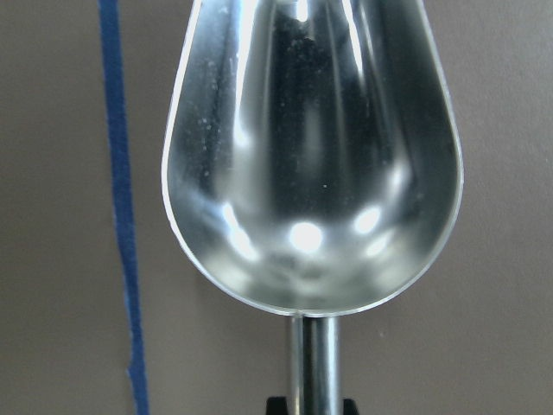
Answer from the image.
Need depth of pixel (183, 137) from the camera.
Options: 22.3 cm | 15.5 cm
15.5 cm

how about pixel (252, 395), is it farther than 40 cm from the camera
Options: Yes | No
No

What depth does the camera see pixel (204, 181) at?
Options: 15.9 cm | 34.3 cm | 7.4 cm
15.9 cm

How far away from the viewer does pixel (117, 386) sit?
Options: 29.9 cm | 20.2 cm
20.2 cm

